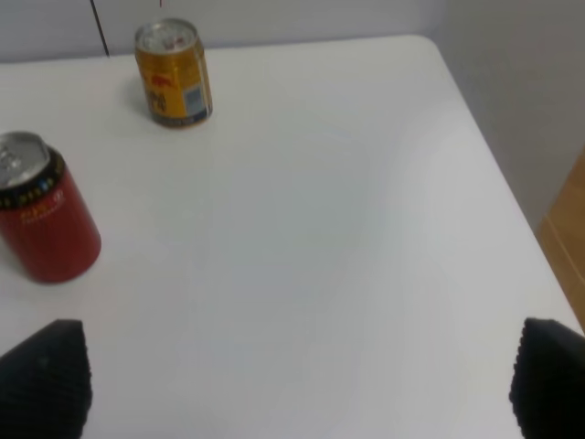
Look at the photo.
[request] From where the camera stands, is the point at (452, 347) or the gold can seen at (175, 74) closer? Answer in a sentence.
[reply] In this photo, of the point at (452, 347) and the gold can seen at (175, 74), the one closer to the camera is the point at (452, 347).
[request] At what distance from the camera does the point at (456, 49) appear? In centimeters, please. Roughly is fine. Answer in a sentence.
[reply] The camera sees the point at (456, 49) at a depth of 72 centimetres.
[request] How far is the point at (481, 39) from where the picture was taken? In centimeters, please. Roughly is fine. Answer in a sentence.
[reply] The distance from the camera to the point at (481, 39) is 71 centimetres.
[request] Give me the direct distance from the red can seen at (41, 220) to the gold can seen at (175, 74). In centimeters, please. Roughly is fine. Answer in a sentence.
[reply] Taking depth into account, the red can seen at (41, 220) and the gold can seen at (175, 74) are 20 centimetres apart.
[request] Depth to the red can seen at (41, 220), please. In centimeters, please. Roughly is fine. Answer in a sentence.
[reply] From the viewpoint of this photo, the red can seen at (41, 220) is 39 centimetres away.
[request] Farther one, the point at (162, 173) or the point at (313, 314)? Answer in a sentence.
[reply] Of the point at (162, 173) and the point at (313, 314), the one sitting further away is the point at (162, 173).
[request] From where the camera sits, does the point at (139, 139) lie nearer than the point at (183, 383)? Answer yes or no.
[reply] no
